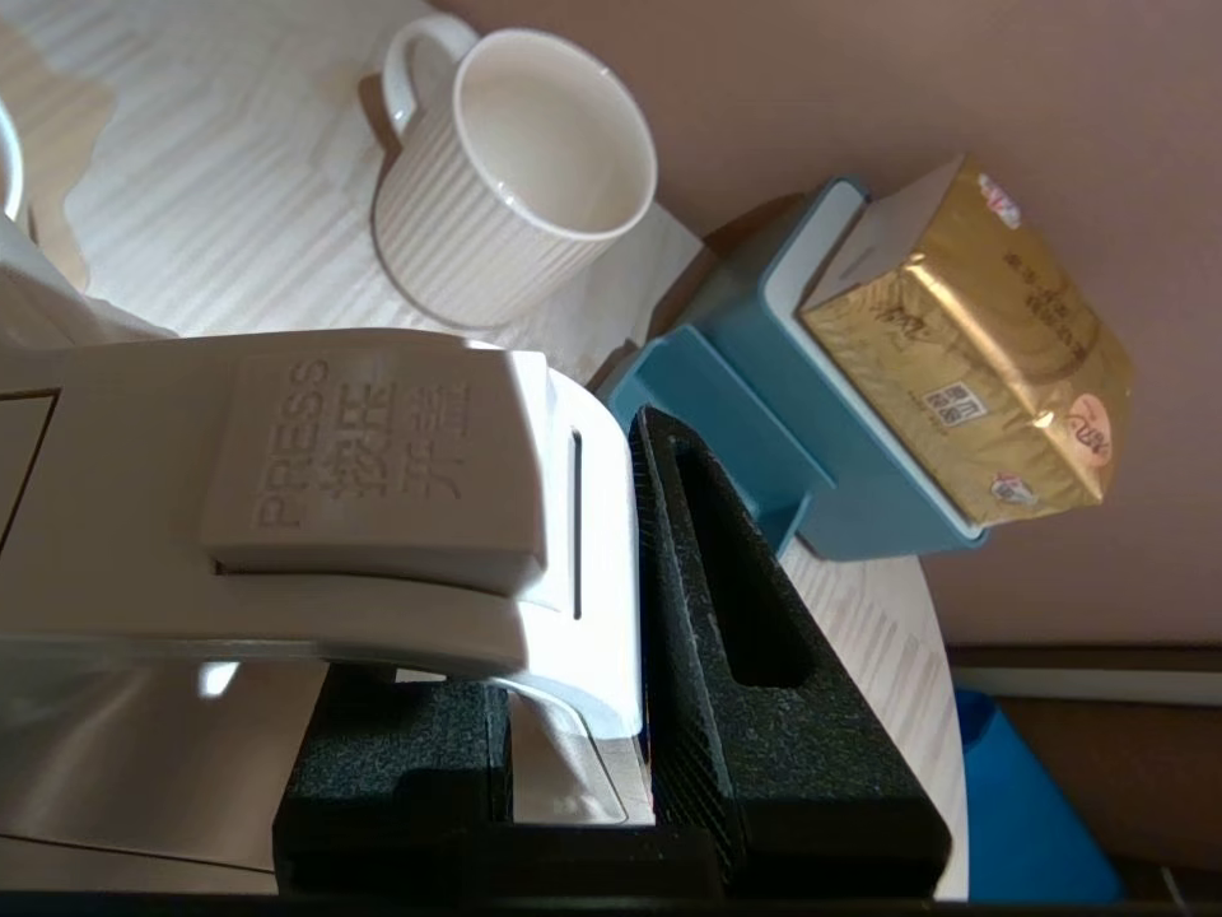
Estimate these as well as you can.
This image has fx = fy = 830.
How wide is the gold packet @ 954,322, for grasping purposes?
[A] 135 millimetres
[B] 94 millimetres
[C] 65 millimetres
[D] 195 millimetres
Answer: [B]
Say how far the gold packet @ 954,322 is from the handle @ 399,80.
[A] 244 millimetres
[B] 125 millimetres
Answer: [A]
Please tell me how long the gold packet @ 954,322 is.
[A] 434 millimetres
[B] 262 millimetres
[C] 96 millimetres
[D] 158 millimetres
Answer: [D]
